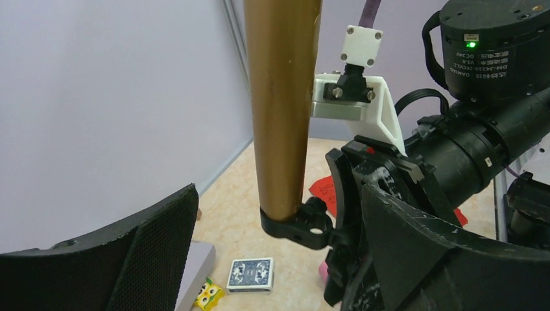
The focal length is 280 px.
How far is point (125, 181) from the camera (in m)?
0.655
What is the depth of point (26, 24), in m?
0.471
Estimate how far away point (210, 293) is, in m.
0.541
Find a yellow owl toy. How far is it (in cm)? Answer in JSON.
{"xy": [209, 295], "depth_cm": 54.0}
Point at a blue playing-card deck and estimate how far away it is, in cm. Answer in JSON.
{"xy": [251, 274], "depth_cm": 55.7}
